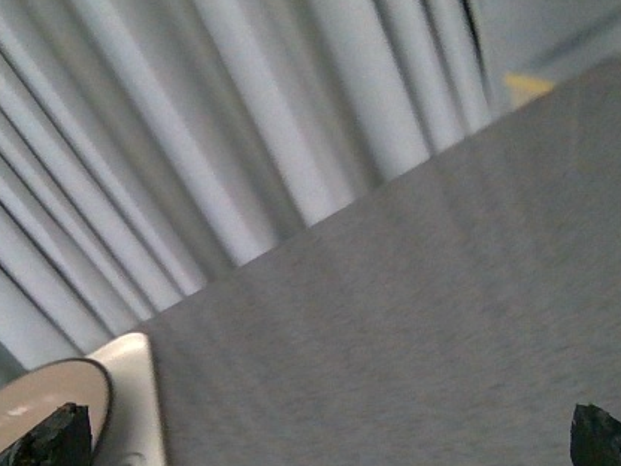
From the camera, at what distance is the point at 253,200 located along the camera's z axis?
1.977 ft

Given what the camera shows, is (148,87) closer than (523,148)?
Yes

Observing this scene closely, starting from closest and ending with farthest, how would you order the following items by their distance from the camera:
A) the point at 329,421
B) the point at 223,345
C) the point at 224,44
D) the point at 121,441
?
the point at 329,421, the point at 121,441, the point at 223,345, the point at 224,44

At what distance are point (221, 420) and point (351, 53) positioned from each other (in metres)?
0.351

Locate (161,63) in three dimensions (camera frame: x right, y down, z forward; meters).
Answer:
(-0.129, -0.146, 0.521)

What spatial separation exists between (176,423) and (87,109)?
27.7 centimetres

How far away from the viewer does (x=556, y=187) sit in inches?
19.62

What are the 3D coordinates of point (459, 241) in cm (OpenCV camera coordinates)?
(12.0, 0.7, 49.3)

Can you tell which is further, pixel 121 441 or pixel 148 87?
pixel 148 87

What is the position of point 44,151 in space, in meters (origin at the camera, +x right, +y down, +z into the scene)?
(-0.232, -0.071, 0.509)

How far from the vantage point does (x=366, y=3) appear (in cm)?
53.3

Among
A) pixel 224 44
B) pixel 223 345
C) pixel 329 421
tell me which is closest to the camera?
pixel 329 421

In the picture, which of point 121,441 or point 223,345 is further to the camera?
point 223,345

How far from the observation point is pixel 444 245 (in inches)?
19.55

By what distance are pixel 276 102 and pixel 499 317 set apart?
287 mm

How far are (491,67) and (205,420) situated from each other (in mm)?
425

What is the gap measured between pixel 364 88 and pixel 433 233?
163 mm

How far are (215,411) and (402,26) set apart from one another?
371 mm

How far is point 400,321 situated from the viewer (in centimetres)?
43.6

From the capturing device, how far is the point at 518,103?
0.651 meters

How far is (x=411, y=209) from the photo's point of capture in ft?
1.868

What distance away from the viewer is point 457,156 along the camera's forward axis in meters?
0.617

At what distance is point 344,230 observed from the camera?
592mm
